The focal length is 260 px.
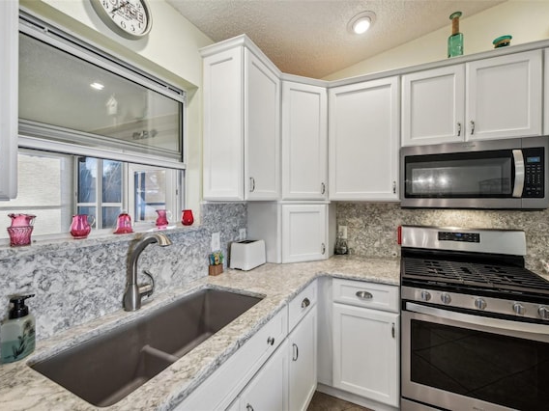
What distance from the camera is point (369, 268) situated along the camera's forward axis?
6.27 ft

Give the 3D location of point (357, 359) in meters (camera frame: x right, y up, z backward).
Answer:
(0.57, -1.05, -1.78)

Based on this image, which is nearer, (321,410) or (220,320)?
(220,320)

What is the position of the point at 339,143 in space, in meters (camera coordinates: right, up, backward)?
(0.53, 0.51, -2.11)

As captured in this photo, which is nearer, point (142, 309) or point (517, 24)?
point (142, 309)

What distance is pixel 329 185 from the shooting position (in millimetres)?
2165

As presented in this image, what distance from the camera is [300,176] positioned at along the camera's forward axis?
6.75ft

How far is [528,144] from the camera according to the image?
5.15ft

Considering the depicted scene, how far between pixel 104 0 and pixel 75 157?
2.26 feet

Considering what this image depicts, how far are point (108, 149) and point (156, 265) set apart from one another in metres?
0.64

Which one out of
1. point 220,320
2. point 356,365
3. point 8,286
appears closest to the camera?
point 8,286

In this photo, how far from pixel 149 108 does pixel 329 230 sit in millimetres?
1584

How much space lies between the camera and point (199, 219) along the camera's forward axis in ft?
5.70

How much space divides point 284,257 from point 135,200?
1103 millimetres

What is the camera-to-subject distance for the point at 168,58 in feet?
4.89

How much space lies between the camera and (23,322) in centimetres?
88

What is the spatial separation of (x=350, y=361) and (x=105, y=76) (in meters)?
2.23

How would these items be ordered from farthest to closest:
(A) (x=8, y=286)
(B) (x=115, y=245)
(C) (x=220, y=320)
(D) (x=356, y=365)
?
(D) (x=356, y=365) > (C) (x=220, y=320) > (B) (x=115, y=245) > (A) (x=8, y=286)

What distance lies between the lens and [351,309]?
5.86 ft

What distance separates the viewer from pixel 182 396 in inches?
28.8

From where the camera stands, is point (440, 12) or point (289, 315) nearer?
point (289, 315)

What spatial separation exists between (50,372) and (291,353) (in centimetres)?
105

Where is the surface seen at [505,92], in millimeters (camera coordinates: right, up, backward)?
(1484, 731, -1644)
